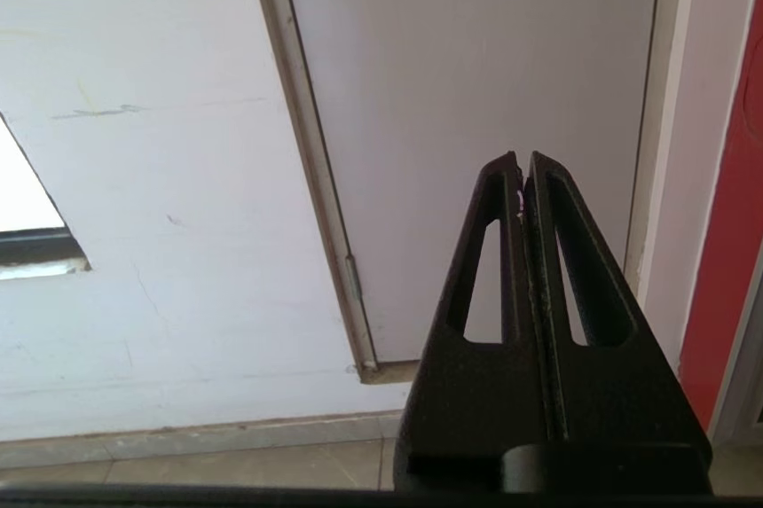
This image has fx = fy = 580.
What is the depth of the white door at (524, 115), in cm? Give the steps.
True size: about 49.5 cm
Edges: (320, 115), (641, 115)
Size in the image = 641 - 320 = 321 px
Distance from the camera = focal length * true size / size in the image = 580 * 49.5 / 321 = 89.4 cm
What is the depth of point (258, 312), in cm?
108.9
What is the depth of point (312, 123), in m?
0.897
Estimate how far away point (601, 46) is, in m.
0.836
